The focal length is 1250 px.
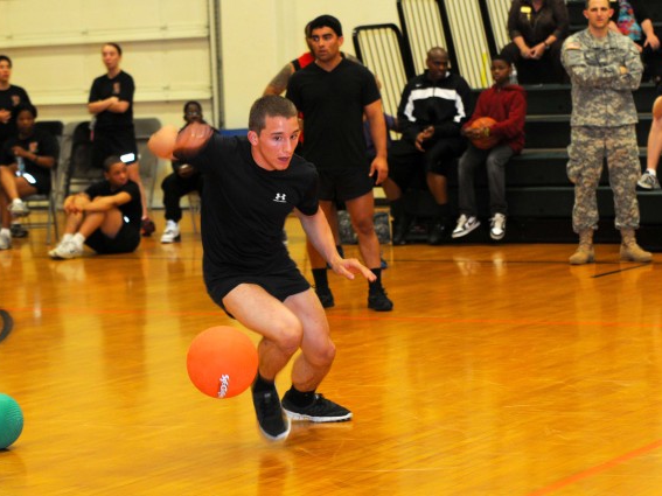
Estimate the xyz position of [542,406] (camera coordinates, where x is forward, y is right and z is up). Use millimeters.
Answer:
(5624, 952, -716)

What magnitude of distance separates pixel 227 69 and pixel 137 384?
1206 cm

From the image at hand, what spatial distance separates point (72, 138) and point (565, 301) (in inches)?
382

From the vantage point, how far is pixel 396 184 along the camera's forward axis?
42.0ft

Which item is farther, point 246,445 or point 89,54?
point 89,54

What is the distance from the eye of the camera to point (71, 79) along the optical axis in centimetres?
1928

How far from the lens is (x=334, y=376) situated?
21.2 ft

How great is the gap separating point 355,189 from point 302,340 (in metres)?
3.36

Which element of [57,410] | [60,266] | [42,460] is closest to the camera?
[42,460]

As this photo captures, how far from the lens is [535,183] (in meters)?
12.7

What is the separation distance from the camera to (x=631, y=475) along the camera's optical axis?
448 cm

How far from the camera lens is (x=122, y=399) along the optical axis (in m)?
6.07

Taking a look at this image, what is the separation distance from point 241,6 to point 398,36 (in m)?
4.25

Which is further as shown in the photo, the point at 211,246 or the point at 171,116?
the point at 171,116

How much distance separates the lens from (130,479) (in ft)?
15.3

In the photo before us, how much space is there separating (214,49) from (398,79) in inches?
135

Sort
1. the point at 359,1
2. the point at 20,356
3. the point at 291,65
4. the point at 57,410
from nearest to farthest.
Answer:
the point at 57,410, the point at 20,356, the point at 291,65, the point at 359,1

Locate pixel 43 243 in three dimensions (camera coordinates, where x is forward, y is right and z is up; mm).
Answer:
(14758, -3406, 55)

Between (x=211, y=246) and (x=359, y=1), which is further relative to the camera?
(x=359, y=1)

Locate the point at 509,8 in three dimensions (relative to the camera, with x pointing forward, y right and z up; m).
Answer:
(14.06, 2.01, 2.70)

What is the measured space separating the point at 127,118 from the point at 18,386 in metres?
8.45

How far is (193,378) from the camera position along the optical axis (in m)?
4.97

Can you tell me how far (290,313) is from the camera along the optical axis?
5.16m
